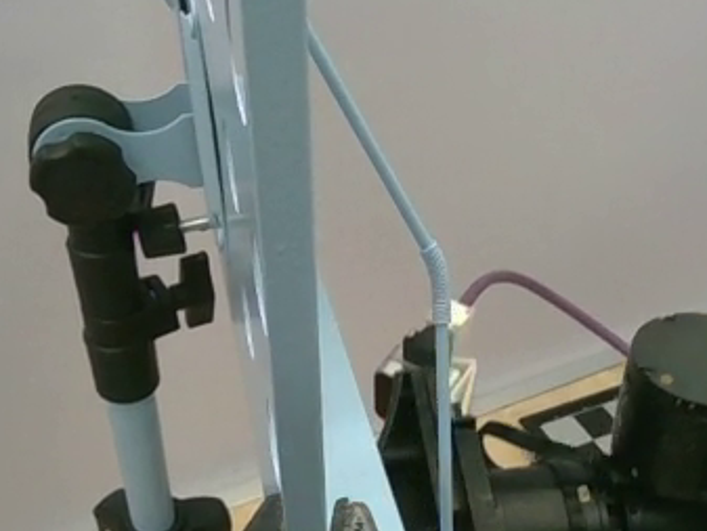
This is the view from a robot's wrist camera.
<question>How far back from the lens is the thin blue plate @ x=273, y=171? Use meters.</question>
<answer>0.080 meters</answer>
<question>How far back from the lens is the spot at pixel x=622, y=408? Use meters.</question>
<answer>0.349 meters</answer>
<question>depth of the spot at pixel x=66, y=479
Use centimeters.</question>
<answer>72.0 centimeters</answer>
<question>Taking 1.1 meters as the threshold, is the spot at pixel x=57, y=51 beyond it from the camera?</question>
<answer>no</answer>
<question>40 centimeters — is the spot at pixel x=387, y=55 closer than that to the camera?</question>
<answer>no</answer>
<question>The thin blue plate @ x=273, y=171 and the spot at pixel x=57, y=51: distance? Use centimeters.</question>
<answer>51.8 centimeters</answer>
